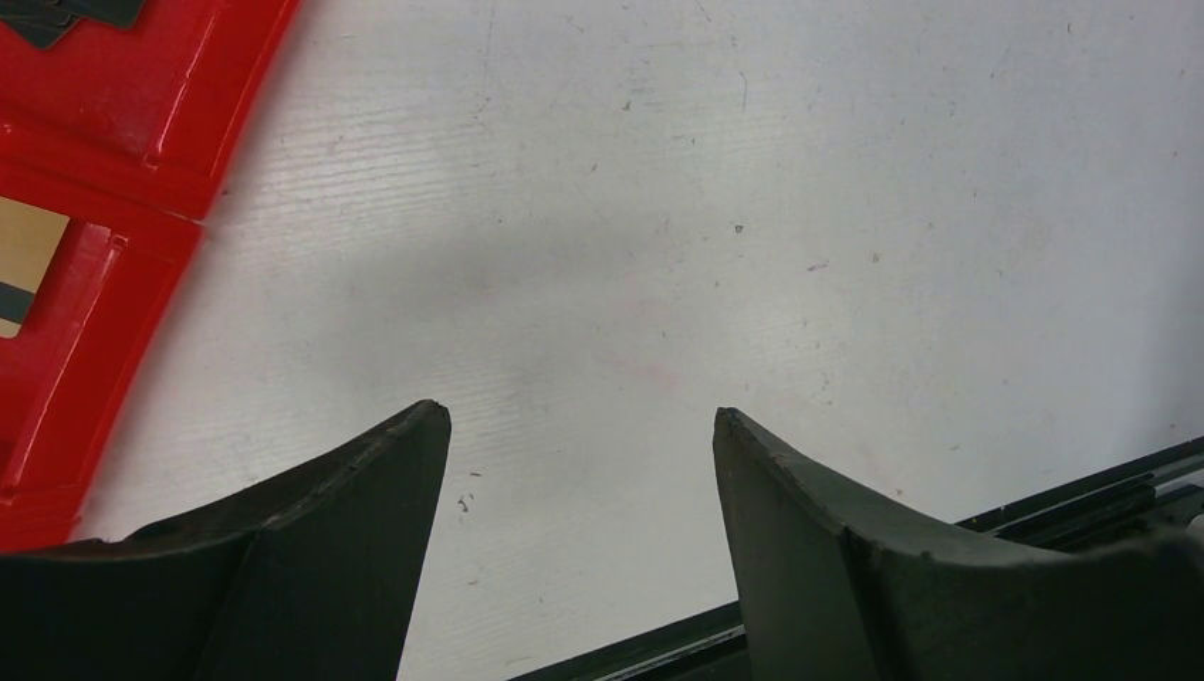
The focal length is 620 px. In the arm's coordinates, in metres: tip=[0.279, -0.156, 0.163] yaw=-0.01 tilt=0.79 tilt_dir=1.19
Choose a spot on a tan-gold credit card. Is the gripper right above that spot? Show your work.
Tan-gold credit card: at (31, 226)
Where the gripper would land: (481, 333)
Error right in the picture ~ -0.164 m
Error up in the picture ~ 0.048 m
Picture right, in the arm's axes = (cos(yaw), sin(yaw)) = (cos(-0.01), sin(-0.01)) = (1.000, -0.010)
Picture up, in the arm's axes = (-sin(yaw), cos(yaw)) = (0.010, 1.000)
Move = error right * picture right + error up * picture up = -0.164 * (1.000, -0.010) + 0.048 * (0.010, 1.000) = (-0.164, 0.050) m
Target = tip + move = (0.279, -0.156) + (-0.164, 0.050) = (0.115, -0.106) m
Length of the move = sqrt((-0.164)**2 + 0.050**2) = 0.171 m
Lined up (within 0.02 m)? 0.171 >= 0.02, so no
